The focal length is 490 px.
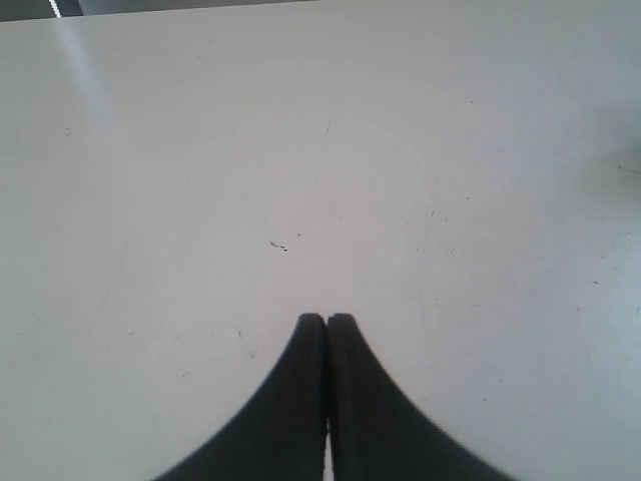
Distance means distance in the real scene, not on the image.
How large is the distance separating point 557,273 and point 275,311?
170 millimetres

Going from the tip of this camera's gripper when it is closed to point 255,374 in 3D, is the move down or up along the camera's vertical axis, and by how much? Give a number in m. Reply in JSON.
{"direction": "down", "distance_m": 0.049}

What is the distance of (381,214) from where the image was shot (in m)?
0.345

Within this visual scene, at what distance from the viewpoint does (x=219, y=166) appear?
40.2 cm

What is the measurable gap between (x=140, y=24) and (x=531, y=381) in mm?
629

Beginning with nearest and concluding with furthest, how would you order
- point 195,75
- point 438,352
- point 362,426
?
point 362,426 < point 438,352 < point 195,75

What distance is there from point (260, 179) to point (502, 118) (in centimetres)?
21.6

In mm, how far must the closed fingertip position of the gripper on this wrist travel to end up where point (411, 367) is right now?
150

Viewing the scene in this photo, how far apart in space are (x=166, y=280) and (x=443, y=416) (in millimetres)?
180

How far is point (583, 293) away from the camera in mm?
286

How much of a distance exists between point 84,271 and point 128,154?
13.7 cm

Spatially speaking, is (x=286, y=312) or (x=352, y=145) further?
(x=352, y=145)

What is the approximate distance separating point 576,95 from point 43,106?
0.512m

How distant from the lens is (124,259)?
326 mm

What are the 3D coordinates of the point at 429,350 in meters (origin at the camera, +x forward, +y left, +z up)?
(0.262, -0.059, -0.070)

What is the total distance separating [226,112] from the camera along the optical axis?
469 millimetres

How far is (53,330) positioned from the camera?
0.285 m

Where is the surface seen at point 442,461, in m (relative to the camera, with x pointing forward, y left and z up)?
(0.063, -0.016, -0.031)

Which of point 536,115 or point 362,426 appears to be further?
point 536,115

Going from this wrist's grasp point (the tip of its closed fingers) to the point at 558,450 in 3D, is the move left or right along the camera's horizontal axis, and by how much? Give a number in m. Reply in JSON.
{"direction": "right", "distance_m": 0.104}

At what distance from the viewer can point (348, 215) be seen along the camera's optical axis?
347mm

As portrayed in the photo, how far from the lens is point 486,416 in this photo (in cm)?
23.4

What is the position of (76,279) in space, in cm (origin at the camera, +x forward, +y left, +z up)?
(31.4, 15.3, -3.8)

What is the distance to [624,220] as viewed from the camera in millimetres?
328

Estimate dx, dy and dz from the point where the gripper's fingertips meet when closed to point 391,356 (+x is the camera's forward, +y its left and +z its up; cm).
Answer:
(14.1, -3.7, -4.1)

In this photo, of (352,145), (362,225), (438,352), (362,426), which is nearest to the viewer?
(362,426)

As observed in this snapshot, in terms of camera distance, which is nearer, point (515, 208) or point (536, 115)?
point (515, 208)
